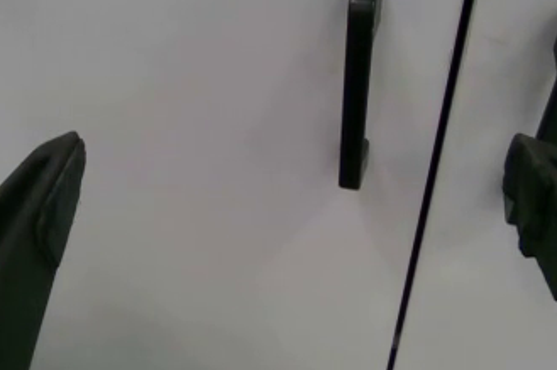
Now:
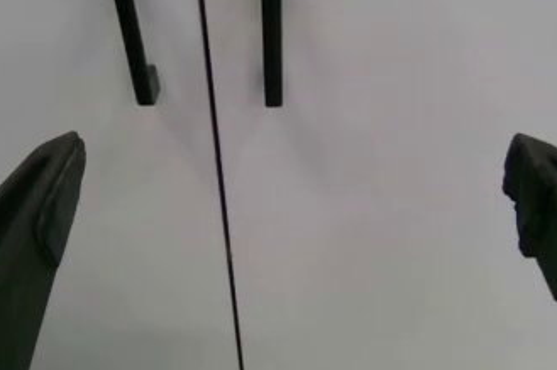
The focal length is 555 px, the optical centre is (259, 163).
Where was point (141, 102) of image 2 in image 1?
[343, 184]
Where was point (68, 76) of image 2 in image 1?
[262, 134]
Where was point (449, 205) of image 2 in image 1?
out of view
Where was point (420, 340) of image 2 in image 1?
out of view
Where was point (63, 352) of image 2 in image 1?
out of view
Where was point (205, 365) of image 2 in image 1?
out of view
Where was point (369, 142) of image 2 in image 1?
out of view
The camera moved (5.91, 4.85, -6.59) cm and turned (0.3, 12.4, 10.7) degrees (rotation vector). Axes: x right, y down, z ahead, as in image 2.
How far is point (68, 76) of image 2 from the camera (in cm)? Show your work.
In image 1: (262, 134)
Lens distortion: small
Corrected for the turn = (262, 134) rotated by (-0.3, -12.4, -10.7) degrees = (135, 148)
Parallax in y = 148 - 76 = 72 px
Pixels from centre = 148 - 163 = -15 px
Depth = (focal length · move down - pixels from centre · move ahead) / parallax = (555 · 4.85 - (-15) · (-6.59)) / 72 = (2691.75 - 98.85) / 72 = 2592.9 / 72 = 36.0 cm
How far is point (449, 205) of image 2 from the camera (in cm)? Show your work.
In image 1: out of view, so can't triangulate
Estimated depth ≈ 43.3 cm
